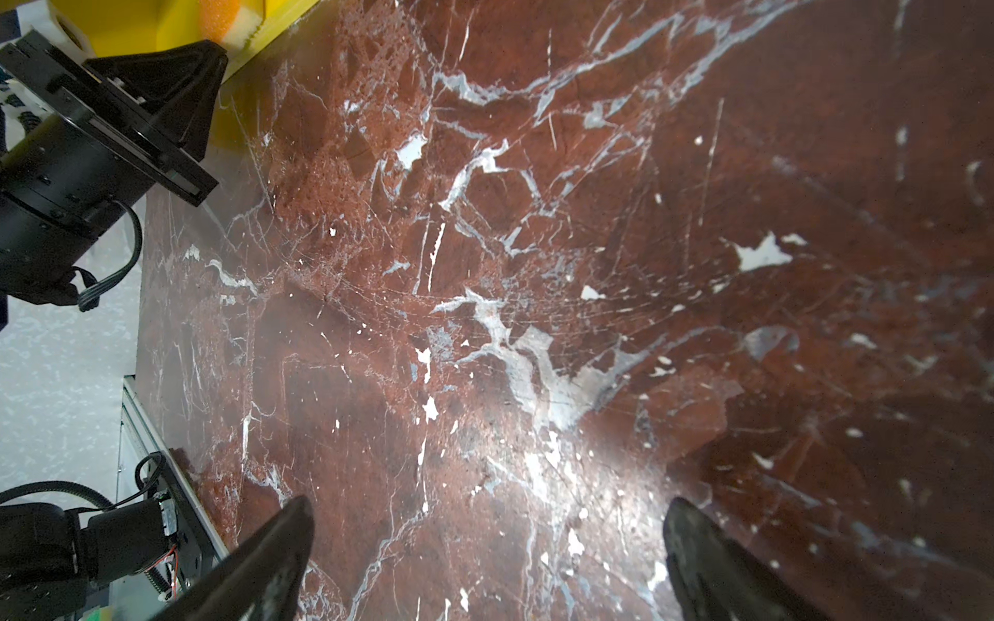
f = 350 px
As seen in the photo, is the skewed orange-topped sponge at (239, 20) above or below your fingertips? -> above
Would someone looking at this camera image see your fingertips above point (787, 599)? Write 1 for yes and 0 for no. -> 1
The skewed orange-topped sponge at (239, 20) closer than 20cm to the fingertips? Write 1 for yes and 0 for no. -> 0
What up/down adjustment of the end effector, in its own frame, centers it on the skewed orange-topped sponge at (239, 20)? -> up: 15.3cm
